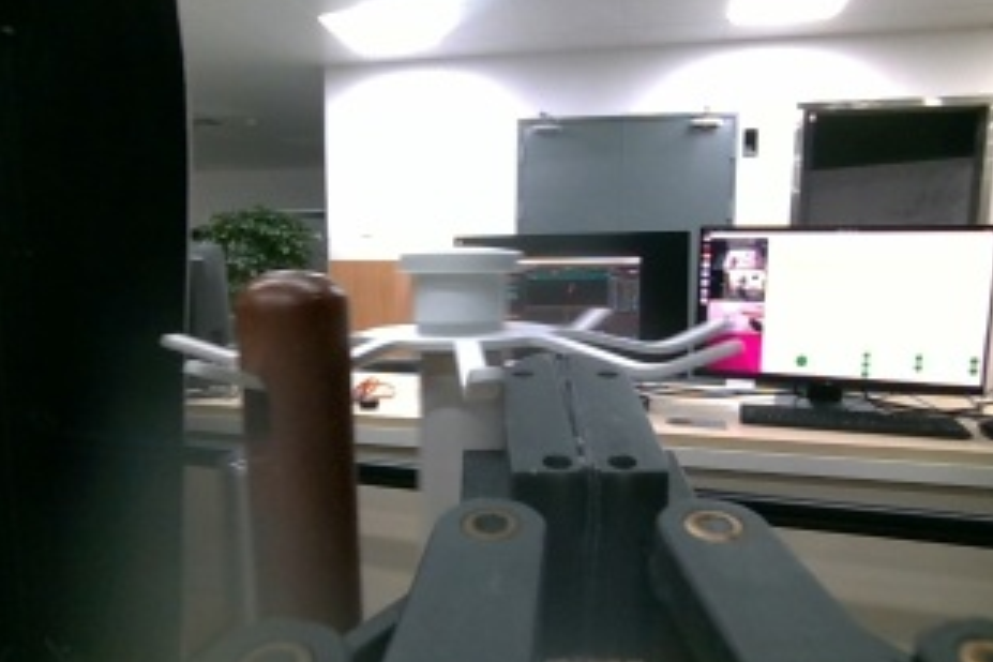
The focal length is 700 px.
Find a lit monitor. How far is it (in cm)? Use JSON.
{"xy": [843, 306], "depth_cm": 151.2}
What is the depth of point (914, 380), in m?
1.503
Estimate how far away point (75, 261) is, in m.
1.326
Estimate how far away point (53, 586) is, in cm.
140.4
